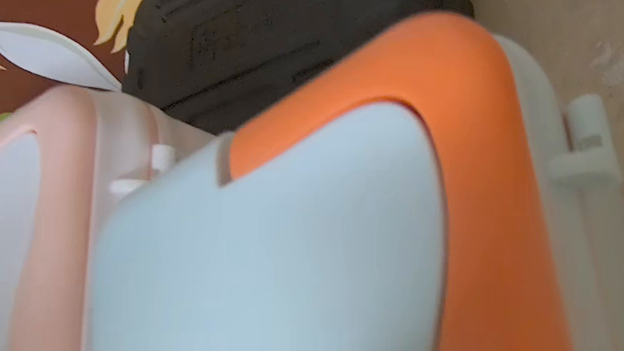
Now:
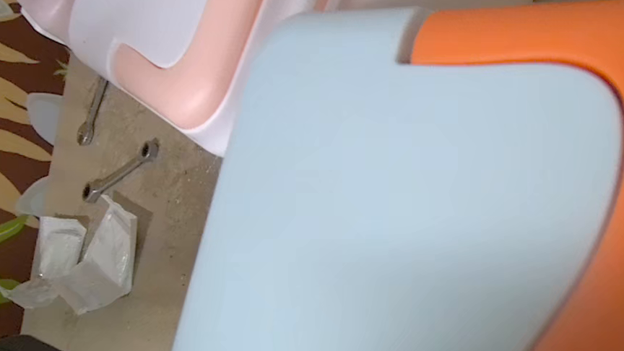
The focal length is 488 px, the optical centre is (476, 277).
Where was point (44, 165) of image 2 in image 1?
out of view
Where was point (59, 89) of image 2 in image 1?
out of view
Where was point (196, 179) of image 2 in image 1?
out of view
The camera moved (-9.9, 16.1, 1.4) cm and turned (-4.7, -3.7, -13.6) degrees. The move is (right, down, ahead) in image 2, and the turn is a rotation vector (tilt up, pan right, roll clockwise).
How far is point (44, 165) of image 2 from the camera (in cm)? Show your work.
Match in image 1: out of view, so can't triangulate
Depth by eye ~ 68.2 cm
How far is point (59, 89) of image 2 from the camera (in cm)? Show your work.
Match in image 1: out of view, so can't triangulate
Depth by eye ~ 70.0 cm
